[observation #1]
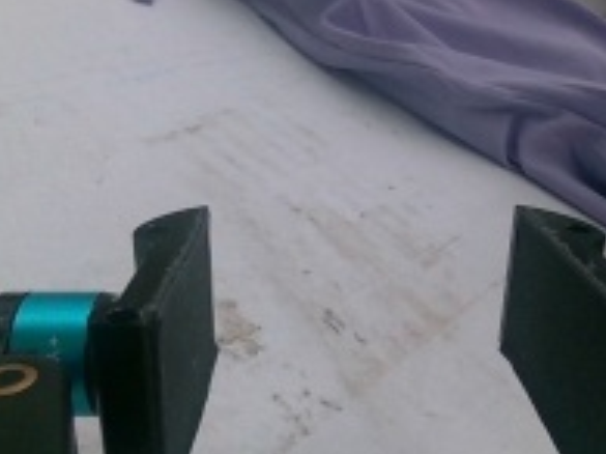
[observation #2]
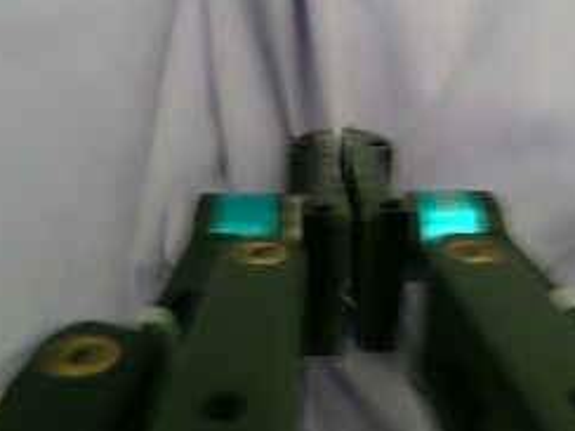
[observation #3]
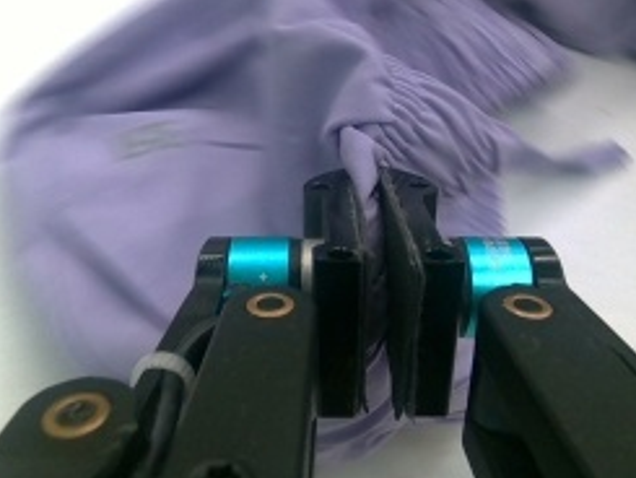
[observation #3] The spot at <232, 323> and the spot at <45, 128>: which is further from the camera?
the spot at <45, 128>

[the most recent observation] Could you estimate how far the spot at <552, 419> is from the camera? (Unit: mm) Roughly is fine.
57 mm

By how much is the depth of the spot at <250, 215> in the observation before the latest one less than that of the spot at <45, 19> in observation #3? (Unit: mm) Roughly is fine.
134 mm

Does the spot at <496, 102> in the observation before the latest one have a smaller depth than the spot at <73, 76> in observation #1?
yes

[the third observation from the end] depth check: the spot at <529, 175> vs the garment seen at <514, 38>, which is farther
the garment seen at <514, 38>

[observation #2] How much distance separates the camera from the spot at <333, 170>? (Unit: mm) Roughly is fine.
102 mm

